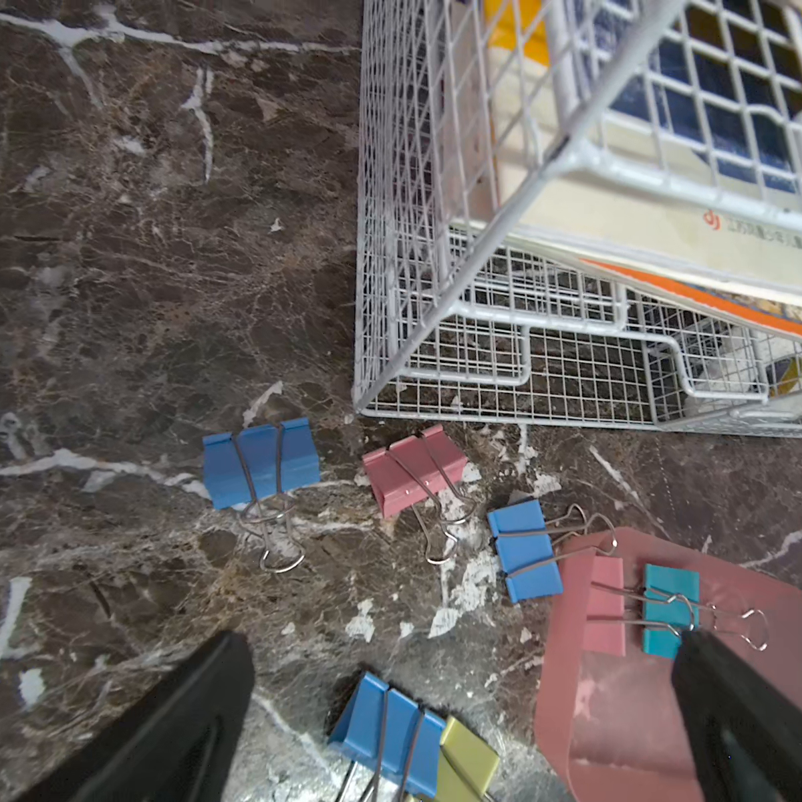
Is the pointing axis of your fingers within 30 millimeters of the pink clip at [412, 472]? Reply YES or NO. NO.
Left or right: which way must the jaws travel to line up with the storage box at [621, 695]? Right.
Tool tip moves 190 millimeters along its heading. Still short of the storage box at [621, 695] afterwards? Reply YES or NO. NO.
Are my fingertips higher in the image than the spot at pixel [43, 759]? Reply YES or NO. YES.
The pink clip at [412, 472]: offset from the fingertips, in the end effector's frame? Left 26 millimeters; down 50 millimeters; forward 132 millimeters.
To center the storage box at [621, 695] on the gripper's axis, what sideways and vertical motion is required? Right 98 millimeters; down 188 millimeters.
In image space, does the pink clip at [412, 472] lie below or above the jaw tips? Above.
